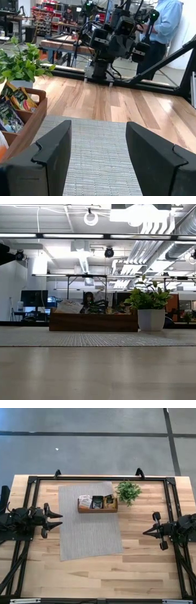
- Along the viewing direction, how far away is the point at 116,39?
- 53.7 centimeters or so.
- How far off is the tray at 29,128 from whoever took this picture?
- Looks like 31.7 centimeters.
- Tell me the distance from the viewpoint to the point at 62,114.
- Roughly 46.6 centimeters.
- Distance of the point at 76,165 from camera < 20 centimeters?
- No
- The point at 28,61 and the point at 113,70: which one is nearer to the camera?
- The point at 28,61, by the look of it.
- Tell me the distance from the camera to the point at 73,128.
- I'd say 40.9 centimeters.
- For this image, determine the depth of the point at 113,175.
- It's about 30.1 centimeters away.
